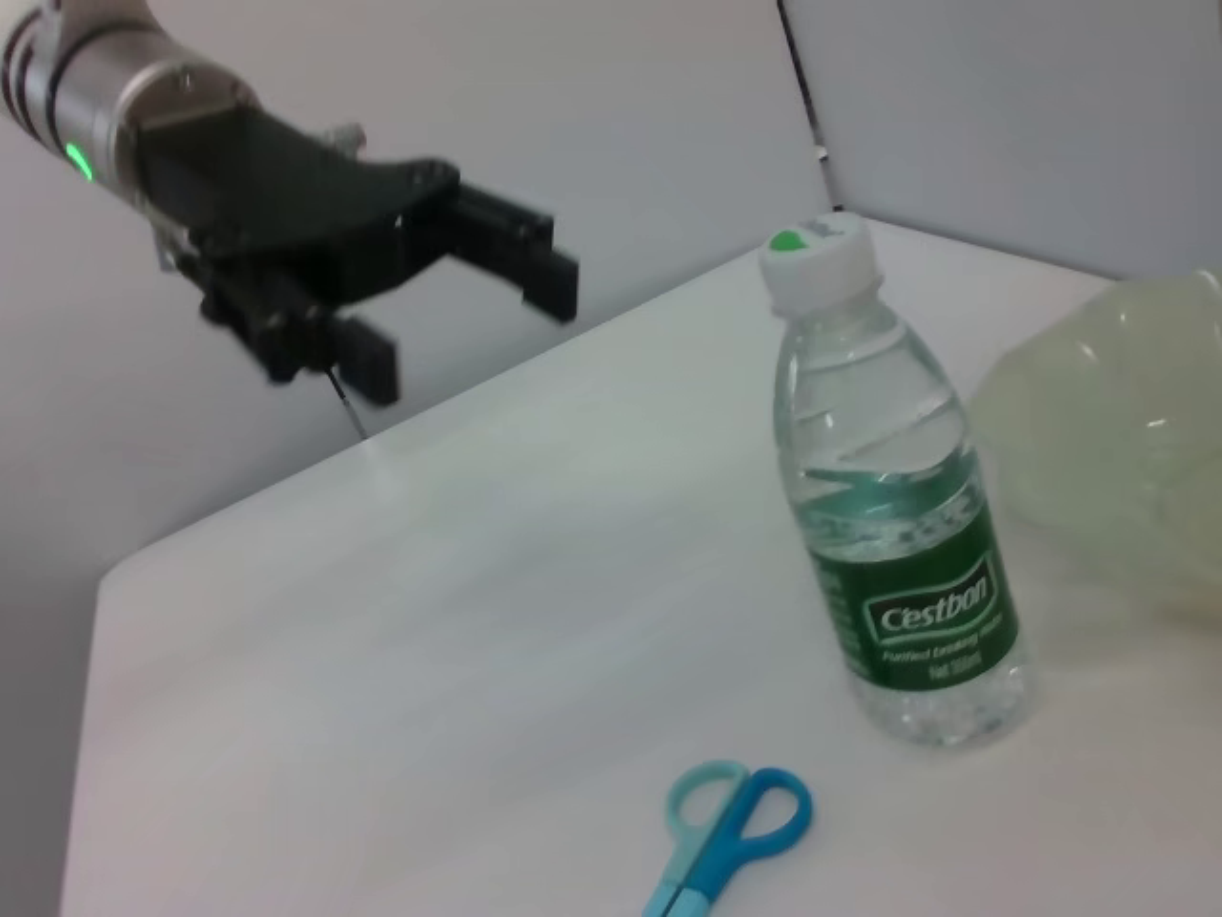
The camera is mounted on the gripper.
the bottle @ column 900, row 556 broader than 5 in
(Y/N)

N.

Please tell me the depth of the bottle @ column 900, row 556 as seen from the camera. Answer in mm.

351 mm.

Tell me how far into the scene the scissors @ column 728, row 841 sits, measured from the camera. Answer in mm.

380 mm.

